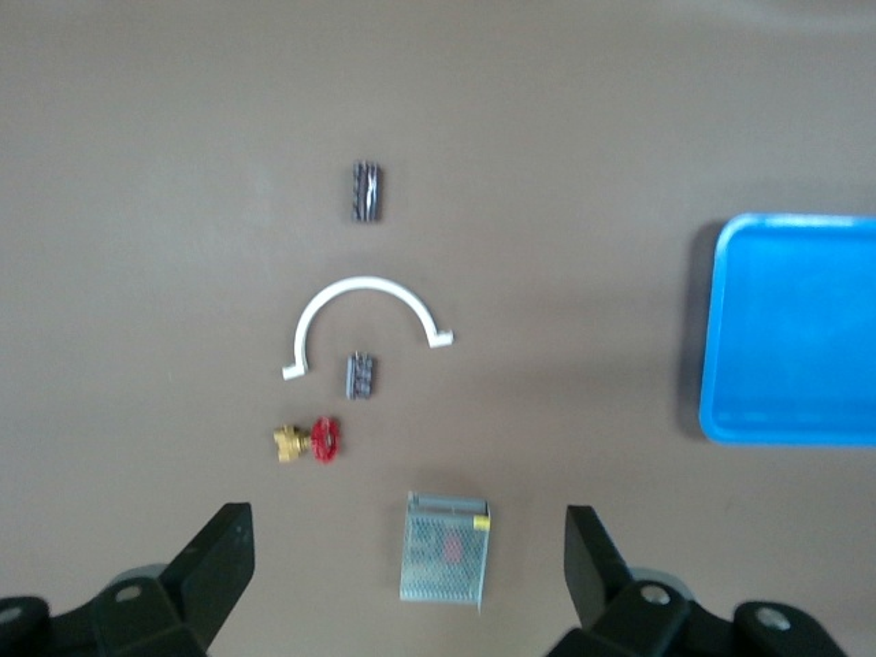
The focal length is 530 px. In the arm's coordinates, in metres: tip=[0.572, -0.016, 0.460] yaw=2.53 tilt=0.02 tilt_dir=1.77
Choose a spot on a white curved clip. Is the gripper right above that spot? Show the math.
White curved clip: pixel (440, 338)
Where the gripper would land: (427, 346)
Error right in the image ≈ 0.016 m
Error up in the image ≈ 0.011 m
Image right, in the arm's axes = (cos(yaw), sin(yaw)) = (cos(2.53), sin(2.53)) = (-0.819, 0.574)
Image up, in the arm's axes = (-sin(yaw), cos(yaw)) = (-0.574, -0.819)
Move = error right × image right + error up × image up = 0.016 × (-0.819, 0.574) + 0.011 × (-0.574, -0.819) = (-0.019, 0.000) m
Goal = tip + move = (0.572, -0.016) + (-0.019, 0.000) = (0.553, -0.016) m
Length of the move = √((-0.019)² + 0.000²) = 0.019 m
Lined up (within 0.02 m)? 0.019 < 0.02, so yes
